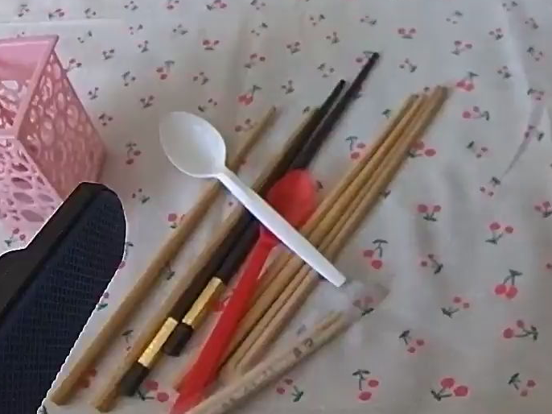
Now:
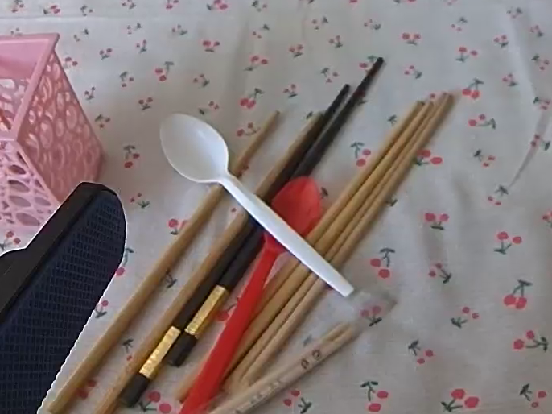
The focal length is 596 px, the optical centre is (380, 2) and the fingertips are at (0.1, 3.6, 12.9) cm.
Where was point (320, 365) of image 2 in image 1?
[312, 354]
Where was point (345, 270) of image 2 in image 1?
[338, 261]
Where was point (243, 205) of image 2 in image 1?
[239, 199]
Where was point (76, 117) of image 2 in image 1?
[78, 116]
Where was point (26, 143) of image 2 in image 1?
[27, 141]
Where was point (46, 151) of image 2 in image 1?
[47, 148]
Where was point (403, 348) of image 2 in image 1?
[394, 337]
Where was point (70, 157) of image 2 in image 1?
[72, 155]
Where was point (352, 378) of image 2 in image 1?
[343, 366]
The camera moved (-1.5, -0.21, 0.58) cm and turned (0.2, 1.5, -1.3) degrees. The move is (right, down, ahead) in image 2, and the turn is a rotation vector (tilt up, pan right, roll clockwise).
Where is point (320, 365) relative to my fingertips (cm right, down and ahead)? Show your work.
Match in image 1: (312, 354)
Lens distortion: significant, but it mostly cancels in the depth
With the camera's turn undone = (312, 354) rotated by (-0.2, -1.5, 1.3) degrees = (288, 356)
Parallax in x = 288 − 320 = -32 px
Pixels from centre = 288 − 380 = -92 px
Depth = (focal length × move right − pixels from centre × move ahead) / parallax = (596 × (-1.5) − (-92) × 0.58) / (-32) = (-894 − (-53.36)) / (-32) = -840.64 / (-32) = 26.3 cm
Right of the camera ≈ -3.1 cm
Down from the camera ≈ 18.6 cm
Offset = (right, down, depth) − fingertips = (-3.1, 18.6, 26.3) − (0.1, 3.6, 12.9) = (-3.2, 15.0, 13.4) cm
Is that point where the fingertips would close? no
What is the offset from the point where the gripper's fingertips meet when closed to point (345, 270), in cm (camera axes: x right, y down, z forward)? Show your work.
Match in image 1: (338, 261)
Lens distortion: significant, but it mostly cancels in the depth
With the camera's turn undone = (338, 261) rotated by (-0.2, -1.5, 1.3) degrees = (316, 263)
Parallax in x = 316 − 345 = -29 px
Pixels from centre = 316 − 380 = -64 px
Depth = (focal length × move right − pixels from centre × move ahead) / parallax = (596 × (-1.5) − (-64) × 0.58) / (-29) = (-894 − (-37.12)) / (-29) = -856.88 / (-29) = 29.5 cm
Right of the camera ≈ -1.9 cm
Down from the camera ≈ 14.3 cm
Offset = (right, down, depth) − fingertips = (-1.9, 14.3, 29.5) − (0.1, 3.6, 12.9) = (-2.0, 10.7, 16.6) cm
Is that point where the fingertips would close? no
